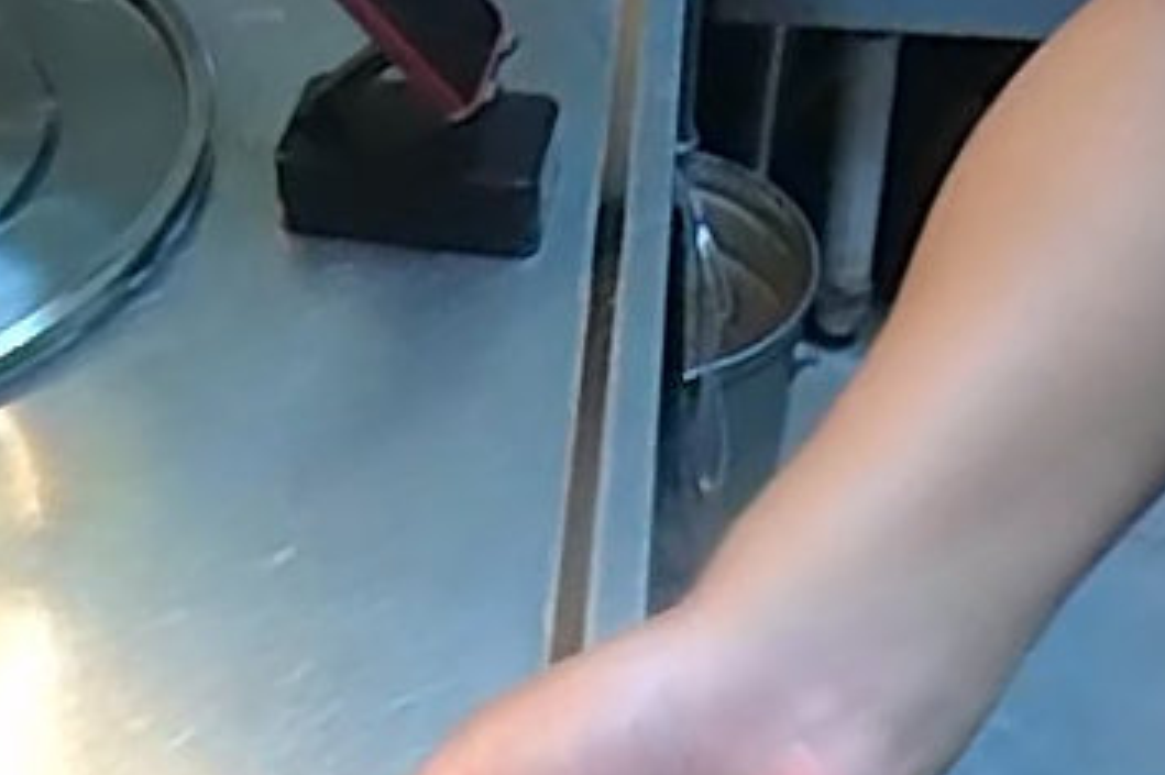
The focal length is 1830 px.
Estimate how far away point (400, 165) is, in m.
0.77
